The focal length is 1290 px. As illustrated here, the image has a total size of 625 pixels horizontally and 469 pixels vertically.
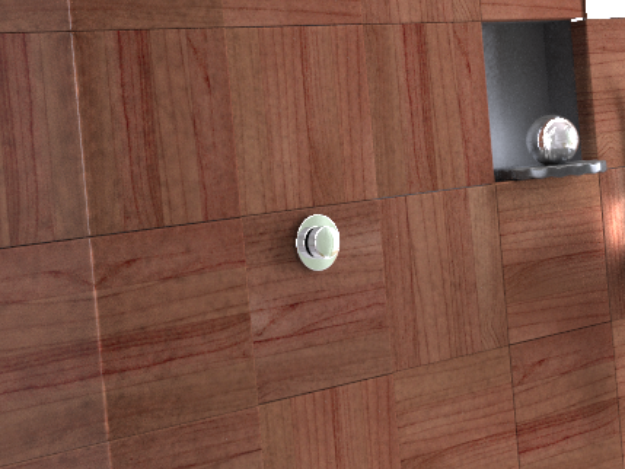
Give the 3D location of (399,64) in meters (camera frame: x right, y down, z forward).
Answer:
(0.09, -0.19, 1.42)

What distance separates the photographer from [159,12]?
1760mm

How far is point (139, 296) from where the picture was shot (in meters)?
1.88

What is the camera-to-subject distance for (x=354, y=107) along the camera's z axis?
1484mm

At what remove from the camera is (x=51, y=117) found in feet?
6.31

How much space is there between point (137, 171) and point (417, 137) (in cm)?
56

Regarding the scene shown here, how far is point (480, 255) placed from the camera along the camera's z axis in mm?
1367

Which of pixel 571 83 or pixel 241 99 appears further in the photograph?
pixel 241 99

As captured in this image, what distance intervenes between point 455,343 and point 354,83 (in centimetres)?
31

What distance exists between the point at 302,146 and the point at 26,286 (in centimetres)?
56

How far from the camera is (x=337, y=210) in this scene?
153 cm

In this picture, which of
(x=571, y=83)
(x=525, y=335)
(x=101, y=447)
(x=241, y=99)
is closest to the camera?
(x=571, y=83)

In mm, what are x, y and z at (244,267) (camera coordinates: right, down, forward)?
(-89, 42, 1679)

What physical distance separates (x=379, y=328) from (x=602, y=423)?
1.00 ft

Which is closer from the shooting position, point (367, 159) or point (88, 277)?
point (367, 159)

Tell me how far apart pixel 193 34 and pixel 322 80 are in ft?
0.87

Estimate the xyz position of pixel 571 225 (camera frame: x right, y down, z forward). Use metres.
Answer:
(0.25, -0.01, 1.27)

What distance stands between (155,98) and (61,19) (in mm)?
255

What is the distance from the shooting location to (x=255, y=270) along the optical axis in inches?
65.4

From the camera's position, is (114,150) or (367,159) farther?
(114,150)

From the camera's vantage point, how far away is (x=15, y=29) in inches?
74.1

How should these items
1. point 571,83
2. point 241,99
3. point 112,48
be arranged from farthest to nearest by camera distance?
point 112,48 > point 241,99 > point 571,83

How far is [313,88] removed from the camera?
5.03 ft
